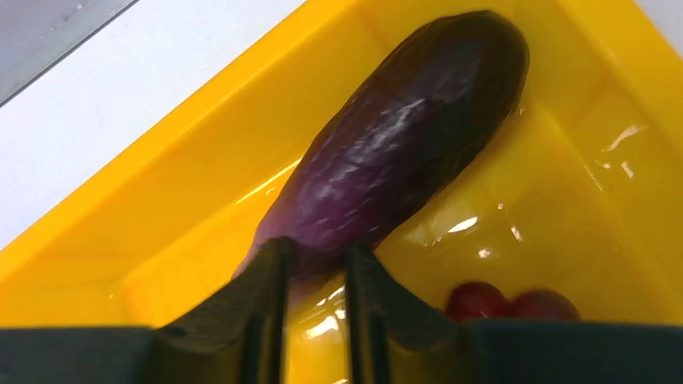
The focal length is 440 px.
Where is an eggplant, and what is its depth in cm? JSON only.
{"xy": [417, 120], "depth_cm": 12.4}
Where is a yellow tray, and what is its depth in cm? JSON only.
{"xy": [597, 208], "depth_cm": 14.3}
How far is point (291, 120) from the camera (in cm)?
17.0
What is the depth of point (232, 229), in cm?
19.9
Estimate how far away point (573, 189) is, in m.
0.147
